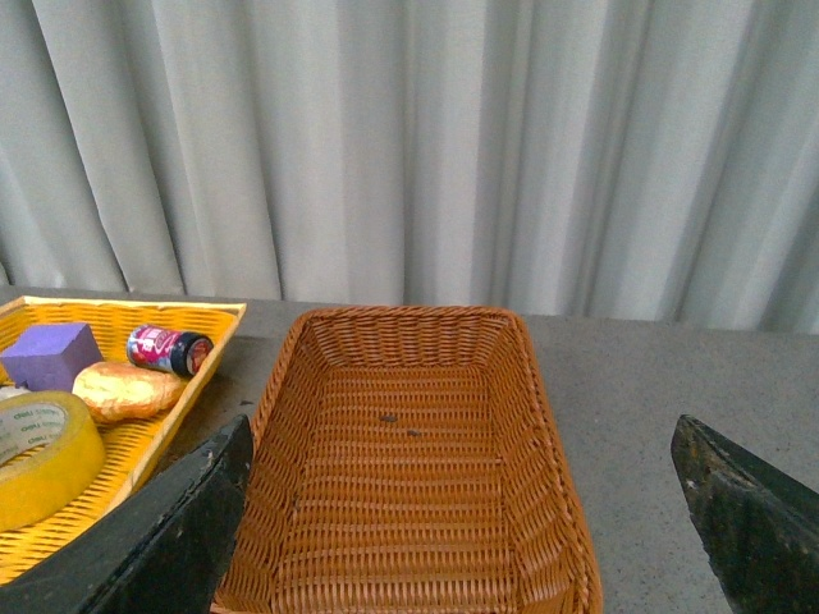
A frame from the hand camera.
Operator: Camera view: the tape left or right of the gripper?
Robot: left
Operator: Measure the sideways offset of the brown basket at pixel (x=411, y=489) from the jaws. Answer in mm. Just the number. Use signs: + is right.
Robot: -8
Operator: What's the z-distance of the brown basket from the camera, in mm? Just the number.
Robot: 415
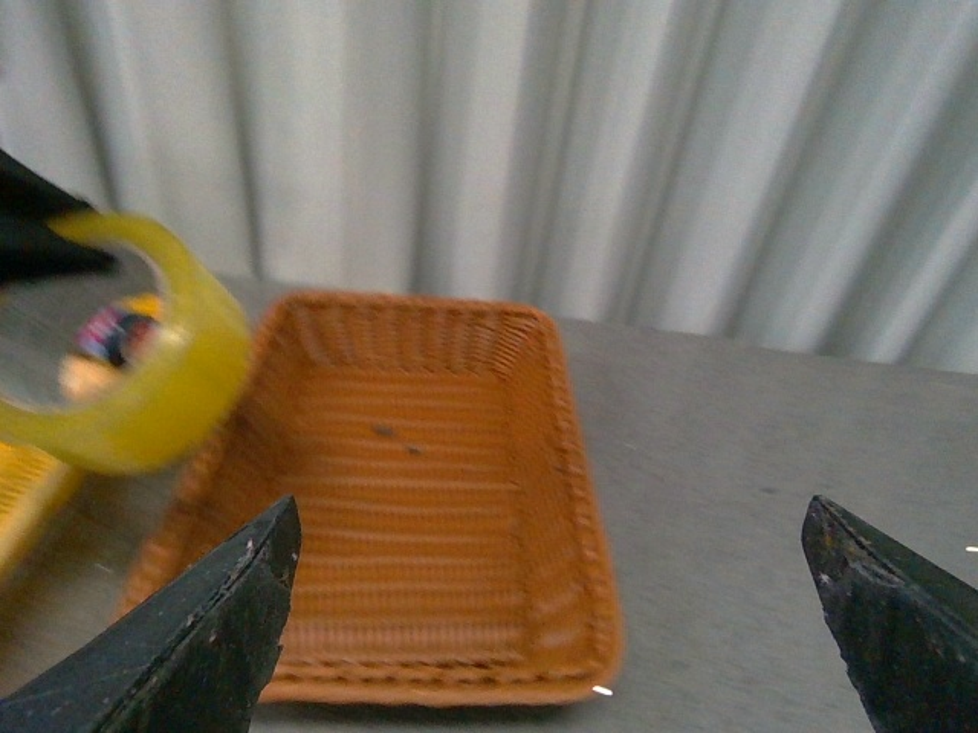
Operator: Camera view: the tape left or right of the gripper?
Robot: left
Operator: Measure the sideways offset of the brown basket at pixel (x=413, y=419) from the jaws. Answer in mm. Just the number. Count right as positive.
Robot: -71
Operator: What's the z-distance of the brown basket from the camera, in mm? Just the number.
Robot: 495
